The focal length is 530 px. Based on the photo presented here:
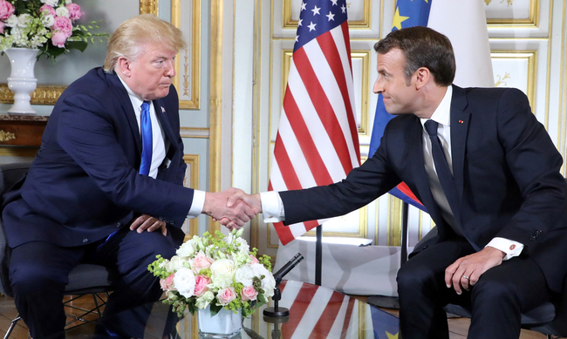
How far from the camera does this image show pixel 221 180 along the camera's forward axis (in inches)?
138

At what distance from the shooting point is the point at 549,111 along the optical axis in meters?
3.39

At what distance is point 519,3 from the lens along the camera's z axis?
337cm

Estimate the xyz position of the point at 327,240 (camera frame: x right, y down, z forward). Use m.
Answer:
(0.30, 0.49, 3.68)

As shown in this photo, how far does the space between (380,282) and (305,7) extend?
5.49ft

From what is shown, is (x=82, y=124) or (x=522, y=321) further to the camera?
(x=82, y=124)

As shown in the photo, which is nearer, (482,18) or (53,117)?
(53,117)

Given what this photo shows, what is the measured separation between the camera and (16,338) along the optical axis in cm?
235

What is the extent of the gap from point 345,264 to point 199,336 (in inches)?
80.8

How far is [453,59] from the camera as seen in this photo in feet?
5.81

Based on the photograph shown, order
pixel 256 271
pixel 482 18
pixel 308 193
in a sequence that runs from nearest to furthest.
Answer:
pixel 256 271
pixel 308 193
pixel 482 18

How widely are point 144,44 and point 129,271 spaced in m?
0.83

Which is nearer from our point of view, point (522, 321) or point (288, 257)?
point (522, 321)

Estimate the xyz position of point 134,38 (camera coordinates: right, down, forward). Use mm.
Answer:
(-540, -475, 1937)

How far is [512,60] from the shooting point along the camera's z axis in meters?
3.42

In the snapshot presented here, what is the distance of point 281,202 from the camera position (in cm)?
207

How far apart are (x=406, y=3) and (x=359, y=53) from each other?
78 cm

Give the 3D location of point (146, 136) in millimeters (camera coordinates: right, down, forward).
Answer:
(-529, -128, 2055)

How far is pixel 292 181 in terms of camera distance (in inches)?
115

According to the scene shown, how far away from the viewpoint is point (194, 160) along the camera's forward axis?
3.48 meters

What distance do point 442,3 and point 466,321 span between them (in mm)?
1627

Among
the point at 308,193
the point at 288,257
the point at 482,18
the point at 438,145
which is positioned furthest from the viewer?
the point at 288,257

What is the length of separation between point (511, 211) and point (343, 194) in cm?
61
